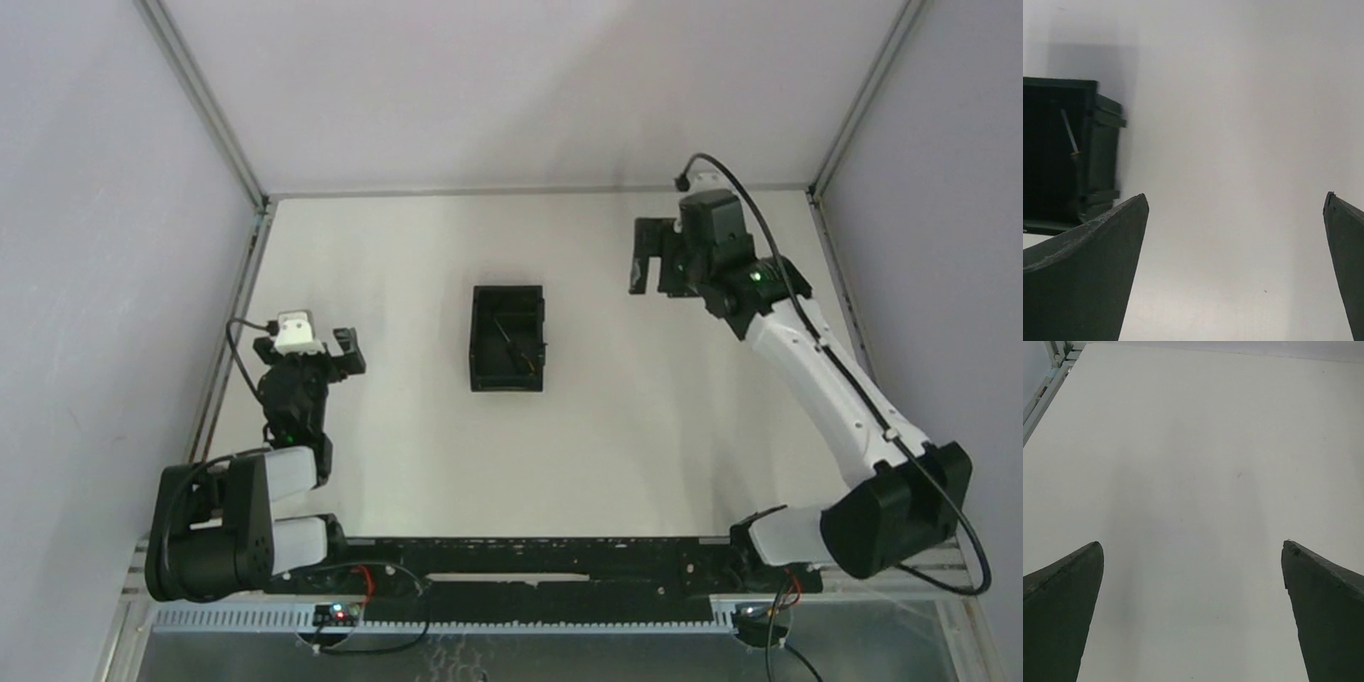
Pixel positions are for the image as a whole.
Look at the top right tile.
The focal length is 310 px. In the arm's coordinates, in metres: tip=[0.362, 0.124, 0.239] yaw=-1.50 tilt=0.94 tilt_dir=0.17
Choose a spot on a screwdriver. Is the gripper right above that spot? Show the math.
Screwdriver: at (1069, 131)
Where the gripper would land: (1261, 189)
Offset right in the image ~ -0.245 m
Offset up in the image ~ 0.073 m
Image right, in the arm's axes = (cos(yaw), sin(yaw)) = (cos(-1.50), sin(-1.50)) = (0.071, -0.997)
Image up, in the arm's axes = (-sin(yaw), cos(yaw)) = (0.997, 0.071)
Move = offset right * image right + offset up * image up = -0.245 * (0.071, -0.997) + 0.073 * (0.997, 0.071) = (0.055, 0.249) m
Goal = tip + move = (0.362, 0.124) + (0.055, 0.249) = (0.417, 0.373) m
Distance to move = sqrt(0.055**2 + 0.249**2) = 0.255 m
Lined up (within 0.02 m)? 0.255 >= 0.02, so no
